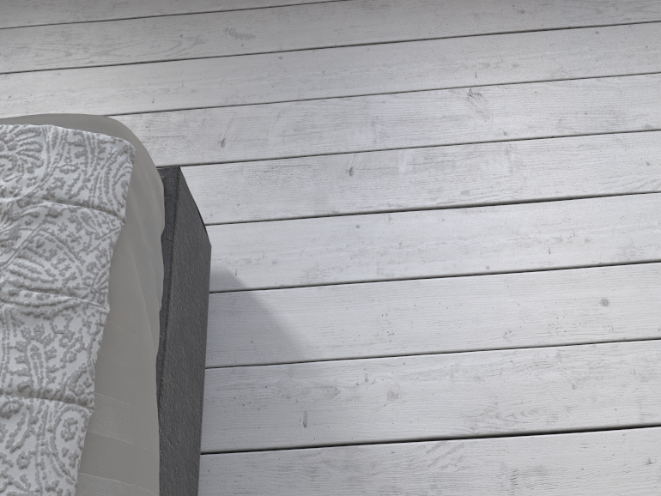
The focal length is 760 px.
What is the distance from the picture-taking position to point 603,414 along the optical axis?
4.61 ft

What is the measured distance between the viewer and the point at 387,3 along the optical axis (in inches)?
80.2

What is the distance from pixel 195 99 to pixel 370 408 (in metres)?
0.91

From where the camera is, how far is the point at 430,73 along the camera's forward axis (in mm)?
1894

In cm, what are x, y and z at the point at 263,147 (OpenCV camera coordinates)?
(-16, -24, 181)

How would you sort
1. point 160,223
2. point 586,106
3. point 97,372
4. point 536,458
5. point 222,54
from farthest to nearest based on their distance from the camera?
point 222,54, point 586,106, point 536,458, point 160,223, point 97,372

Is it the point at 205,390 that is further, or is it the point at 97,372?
the point at 205,390

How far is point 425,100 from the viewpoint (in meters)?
1.85

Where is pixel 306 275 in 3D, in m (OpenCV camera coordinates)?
(-0.05, 0.06, 1.62)

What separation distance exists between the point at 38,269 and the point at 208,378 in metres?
0.59

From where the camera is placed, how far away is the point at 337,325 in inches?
61.0

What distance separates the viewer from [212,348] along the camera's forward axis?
154cm

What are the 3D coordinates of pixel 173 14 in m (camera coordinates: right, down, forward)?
(-0.42, -0.63, 2.08)

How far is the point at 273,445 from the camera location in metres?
1.43

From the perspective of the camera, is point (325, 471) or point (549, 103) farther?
point (549, 103)

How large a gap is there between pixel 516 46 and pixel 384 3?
0.37 meters

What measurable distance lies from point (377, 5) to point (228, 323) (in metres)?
0.98

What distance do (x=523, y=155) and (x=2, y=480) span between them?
1294 mm

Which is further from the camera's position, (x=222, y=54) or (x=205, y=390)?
(x=222, y=54)

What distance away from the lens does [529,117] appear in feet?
5.89

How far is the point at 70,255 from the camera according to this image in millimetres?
1006

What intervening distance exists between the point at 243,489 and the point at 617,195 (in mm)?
1009

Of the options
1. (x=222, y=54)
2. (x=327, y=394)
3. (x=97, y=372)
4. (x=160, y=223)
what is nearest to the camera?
(x=97, y=372)
